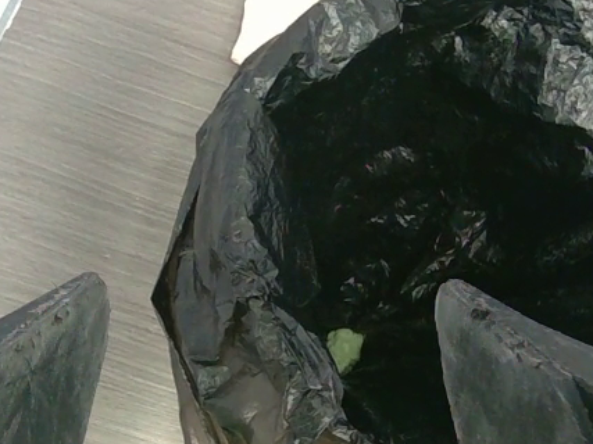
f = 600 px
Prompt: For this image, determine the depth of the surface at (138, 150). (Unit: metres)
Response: 0.469

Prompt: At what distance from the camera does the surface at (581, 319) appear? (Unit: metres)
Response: 0.290

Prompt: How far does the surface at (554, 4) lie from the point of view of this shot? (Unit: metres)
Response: 0.263

